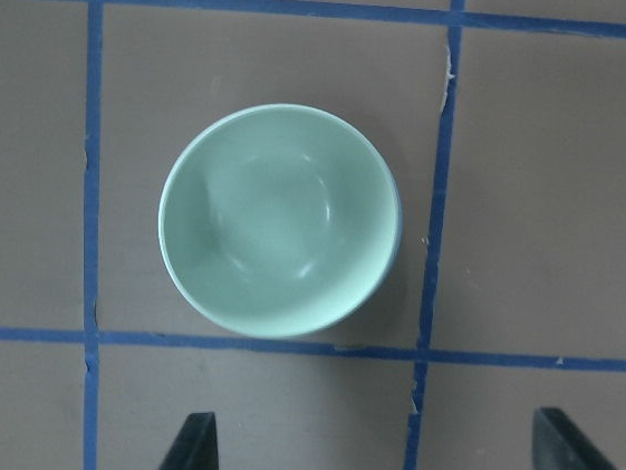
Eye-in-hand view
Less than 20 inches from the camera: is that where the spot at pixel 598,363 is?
yes
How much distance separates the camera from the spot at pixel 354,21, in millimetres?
347 millimetres
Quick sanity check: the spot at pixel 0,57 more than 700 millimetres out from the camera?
no
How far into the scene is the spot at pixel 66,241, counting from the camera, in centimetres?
37.2 centimetres
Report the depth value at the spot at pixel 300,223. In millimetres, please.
354 millimetres
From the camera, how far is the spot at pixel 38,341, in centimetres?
38.2 centimetres
